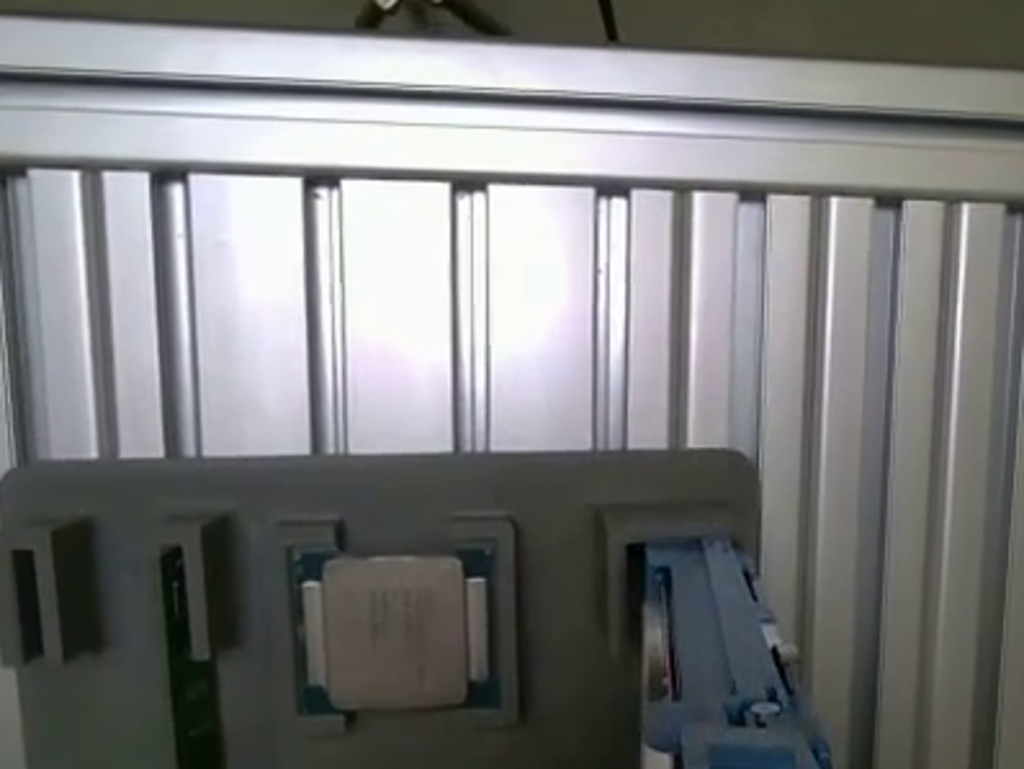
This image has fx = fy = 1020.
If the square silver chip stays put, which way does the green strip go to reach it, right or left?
right
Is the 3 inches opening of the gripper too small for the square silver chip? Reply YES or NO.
NO
